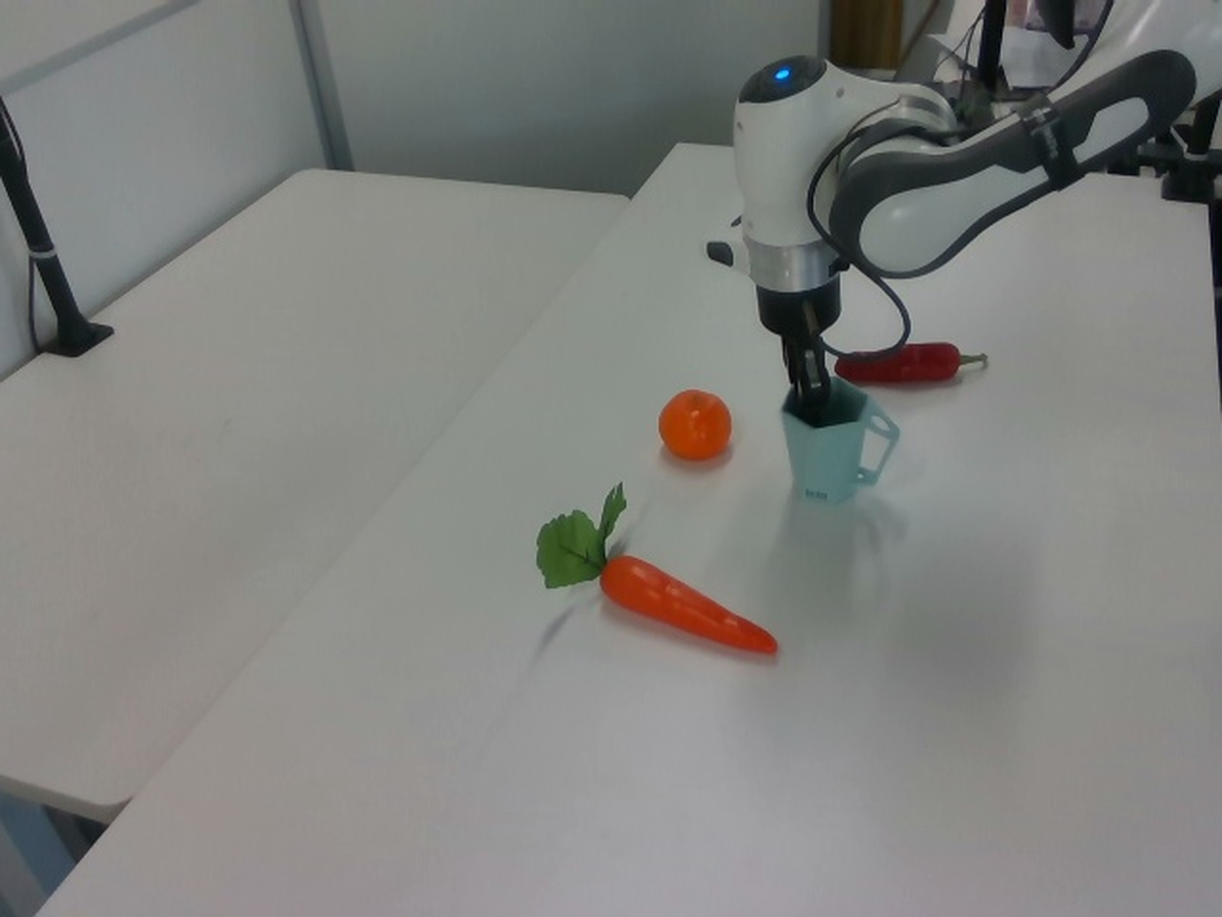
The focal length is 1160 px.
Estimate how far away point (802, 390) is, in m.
1.04
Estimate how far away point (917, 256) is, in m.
0.86
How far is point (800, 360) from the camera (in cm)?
104.6
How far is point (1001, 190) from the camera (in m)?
0.83
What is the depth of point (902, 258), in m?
0.86
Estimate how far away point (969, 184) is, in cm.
82.6
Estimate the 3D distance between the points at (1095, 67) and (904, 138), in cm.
13.5
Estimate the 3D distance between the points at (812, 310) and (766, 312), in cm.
4.2
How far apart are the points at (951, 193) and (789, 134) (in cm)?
14.0
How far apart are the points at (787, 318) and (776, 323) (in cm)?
1.4
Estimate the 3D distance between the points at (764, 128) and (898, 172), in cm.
12.1
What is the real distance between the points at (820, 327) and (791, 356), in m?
0.05
